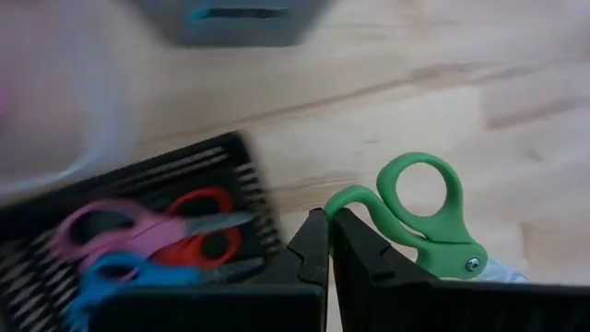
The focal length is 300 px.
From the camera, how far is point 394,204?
10.2 cm

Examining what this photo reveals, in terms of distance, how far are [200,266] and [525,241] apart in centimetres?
28.0

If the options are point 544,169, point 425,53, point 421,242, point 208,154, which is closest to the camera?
point 421,242

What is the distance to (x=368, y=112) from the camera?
238 millimetres

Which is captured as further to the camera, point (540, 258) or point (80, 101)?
point (540, 258)

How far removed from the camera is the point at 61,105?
20.2 cm

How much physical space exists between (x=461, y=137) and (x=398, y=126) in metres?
0.059

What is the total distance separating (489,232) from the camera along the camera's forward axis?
0.853 feet

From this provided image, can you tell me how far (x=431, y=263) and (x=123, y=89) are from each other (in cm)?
21.8

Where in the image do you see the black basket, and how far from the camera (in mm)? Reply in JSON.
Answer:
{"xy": [235, 175], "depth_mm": 215}

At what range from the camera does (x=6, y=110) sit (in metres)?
0.198

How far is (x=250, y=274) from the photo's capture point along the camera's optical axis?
0.210 metres

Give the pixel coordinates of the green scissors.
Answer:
(427, 214)

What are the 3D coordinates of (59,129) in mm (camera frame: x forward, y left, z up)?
(202, 163, 27)

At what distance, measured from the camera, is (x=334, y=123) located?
0.766 feet

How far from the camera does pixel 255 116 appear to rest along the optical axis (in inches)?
8.81

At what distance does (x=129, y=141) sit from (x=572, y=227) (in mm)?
388

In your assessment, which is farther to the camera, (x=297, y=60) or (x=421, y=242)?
(x=297, y=60)

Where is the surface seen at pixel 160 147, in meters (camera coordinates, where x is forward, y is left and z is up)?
(0.213, 0.098, 0.015)
